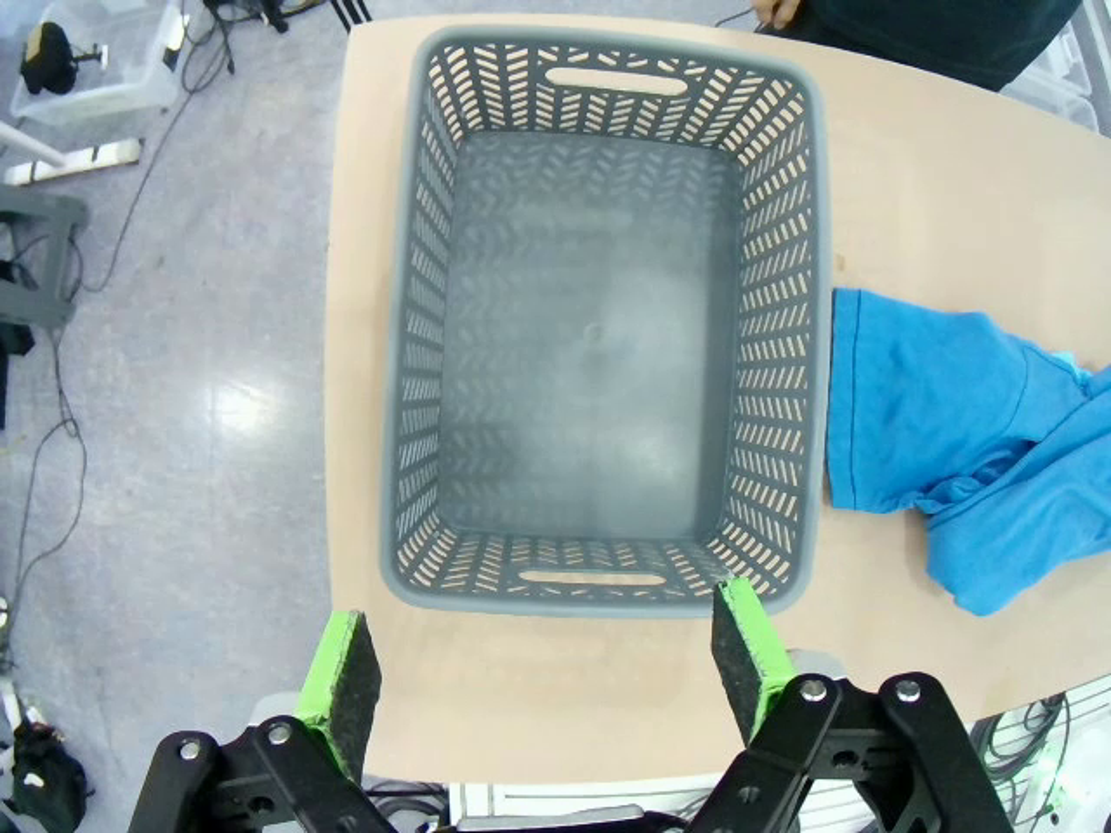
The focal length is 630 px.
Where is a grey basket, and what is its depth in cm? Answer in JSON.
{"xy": [611, 334], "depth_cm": 42.0}
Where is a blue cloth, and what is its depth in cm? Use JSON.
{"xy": [969, 426], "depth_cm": 39.4}
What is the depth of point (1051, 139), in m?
0.428
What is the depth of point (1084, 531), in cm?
35.6
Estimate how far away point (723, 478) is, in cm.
42.8
